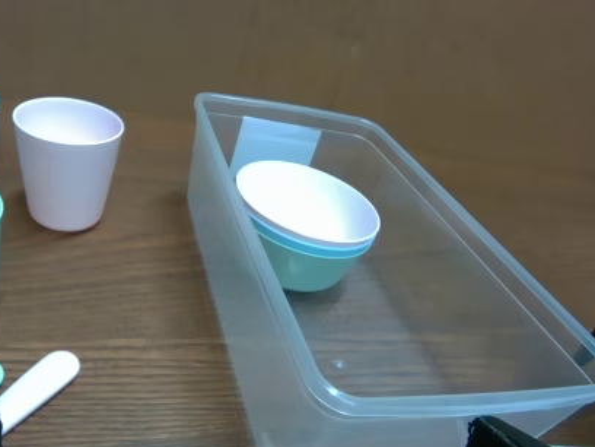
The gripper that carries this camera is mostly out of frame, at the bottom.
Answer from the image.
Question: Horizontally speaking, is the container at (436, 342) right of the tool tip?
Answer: yep

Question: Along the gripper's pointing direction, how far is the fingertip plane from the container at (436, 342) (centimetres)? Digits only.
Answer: 23.0

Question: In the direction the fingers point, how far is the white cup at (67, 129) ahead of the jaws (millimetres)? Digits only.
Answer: 309

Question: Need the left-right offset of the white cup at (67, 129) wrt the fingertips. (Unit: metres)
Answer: left by 0.133

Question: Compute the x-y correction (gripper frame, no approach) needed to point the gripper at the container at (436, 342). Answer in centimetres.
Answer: right by 15.4, down by 14.1

